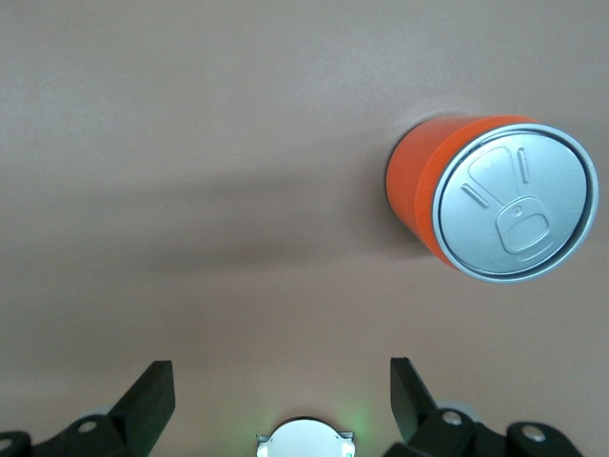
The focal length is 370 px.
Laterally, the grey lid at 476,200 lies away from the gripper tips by 7.2in to the right.
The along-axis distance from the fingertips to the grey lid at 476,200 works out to 8.3in.
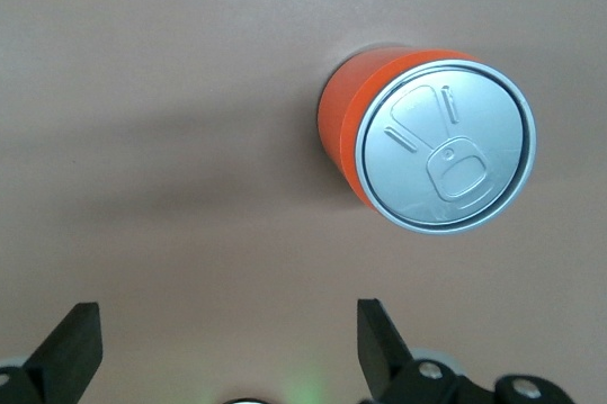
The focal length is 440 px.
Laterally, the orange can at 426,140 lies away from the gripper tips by 6.5in to the right.
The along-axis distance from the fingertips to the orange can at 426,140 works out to 9.3in.
